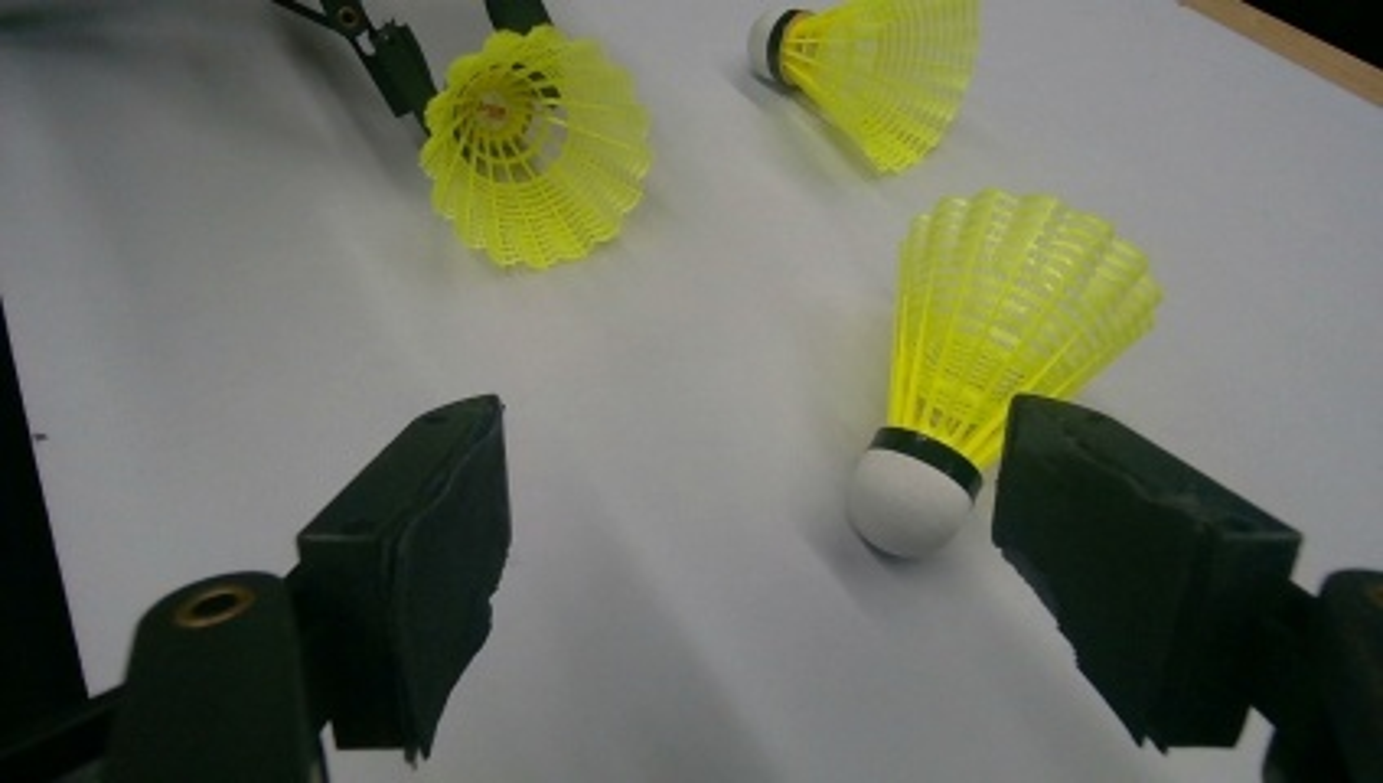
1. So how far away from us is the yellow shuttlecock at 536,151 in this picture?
Around 220 mm.
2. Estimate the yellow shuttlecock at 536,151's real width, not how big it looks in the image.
Around 63 mm.
